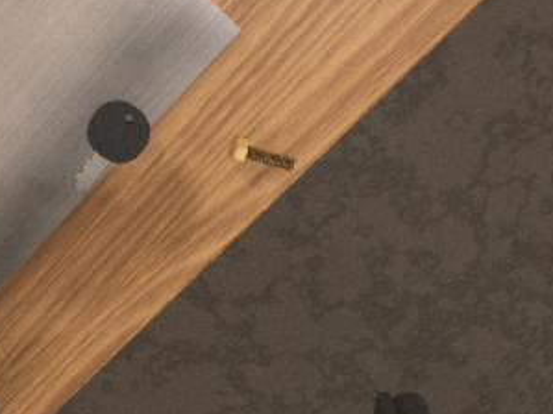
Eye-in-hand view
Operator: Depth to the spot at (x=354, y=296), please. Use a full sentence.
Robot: The range from the camera to the spot at (x=354, y=296) is 1317 millimeters.
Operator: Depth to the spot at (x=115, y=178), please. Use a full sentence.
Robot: The range from the camera to the spot at (x=115, y=178) is 306 millimeters.
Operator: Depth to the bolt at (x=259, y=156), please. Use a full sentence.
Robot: The range from the camera to the bolt at (x=259, y=156) is 303 millimeters.
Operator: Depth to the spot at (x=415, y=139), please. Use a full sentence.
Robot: The range from the camera to the spot at (x=415, y=139) is 1211 millimeters.
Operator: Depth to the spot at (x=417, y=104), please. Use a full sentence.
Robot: The range from the camera to the spot at (x=417, y=104) is 1187 millimeters.
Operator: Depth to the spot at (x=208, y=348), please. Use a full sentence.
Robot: The range from the camera to the spot at (x=208, y=348) is 1325 millimeters.
